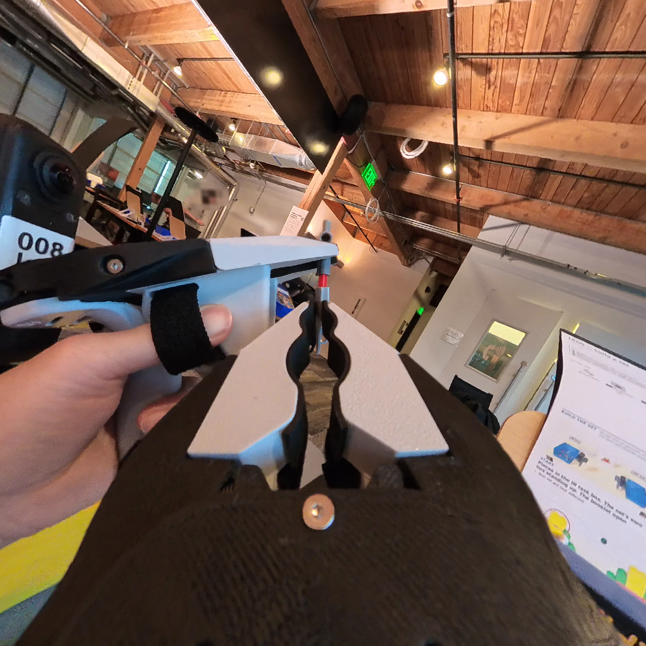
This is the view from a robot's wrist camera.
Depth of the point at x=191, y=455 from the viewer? around 6.4 cm
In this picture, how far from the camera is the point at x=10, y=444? around 9.3 cm
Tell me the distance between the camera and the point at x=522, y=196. around 357.4 cm
